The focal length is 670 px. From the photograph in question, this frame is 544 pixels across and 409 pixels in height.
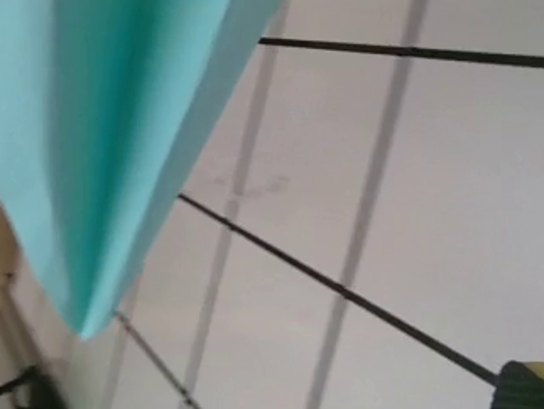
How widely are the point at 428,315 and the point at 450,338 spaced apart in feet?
0.039

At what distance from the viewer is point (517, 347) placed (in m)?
0.215

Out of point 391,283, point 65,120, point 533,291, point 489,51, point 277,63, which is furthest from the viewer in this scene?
point 277,63

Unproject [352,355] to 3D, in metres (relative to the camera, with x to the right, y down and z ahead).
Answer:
(0.031, 0.059, 0.273)

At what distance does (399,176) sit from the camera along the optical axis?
264 millimetres

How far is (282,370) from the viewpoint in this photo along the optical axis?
308mm

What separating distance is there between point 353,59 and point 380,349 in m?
0.122

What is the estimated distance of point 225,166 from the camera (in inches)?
14.67

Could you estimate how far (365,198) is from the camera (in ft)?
0.913

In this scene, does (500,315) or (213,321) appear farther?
(213,321)

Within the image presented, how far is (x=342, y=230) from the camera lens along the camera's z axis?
0.943 ft

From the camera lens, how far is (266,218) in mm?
335

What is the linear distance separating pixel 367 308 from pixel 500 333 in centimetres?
6.1

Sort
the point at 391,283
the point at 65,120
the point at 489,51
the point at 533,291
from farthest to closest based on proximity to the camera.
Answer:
1. the point at 391,283
2. the point at 489,51
3. the point at 533,291
4. the point at 65,120

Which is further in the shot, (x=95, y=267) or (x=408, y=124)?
(x=408, y=124)

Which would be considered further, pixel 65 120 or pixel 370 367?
pixel 370 367

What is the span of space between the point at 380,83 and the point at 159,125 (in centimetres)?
15.7

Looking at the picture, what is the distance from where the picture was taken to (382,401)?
25.7cm

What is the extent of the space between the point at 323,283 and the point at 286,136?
3.05 inches

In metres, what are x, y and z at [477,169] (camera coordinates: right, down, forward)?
(0.069, -0.012, 0.234)

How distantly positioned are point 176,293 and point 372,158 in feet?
0.569

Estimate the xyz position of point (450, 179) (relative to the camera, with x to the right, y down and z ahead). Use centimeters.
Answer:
(6.3, -0.9, 24.4)

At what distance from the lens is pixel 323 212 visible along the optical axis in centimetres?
29.8
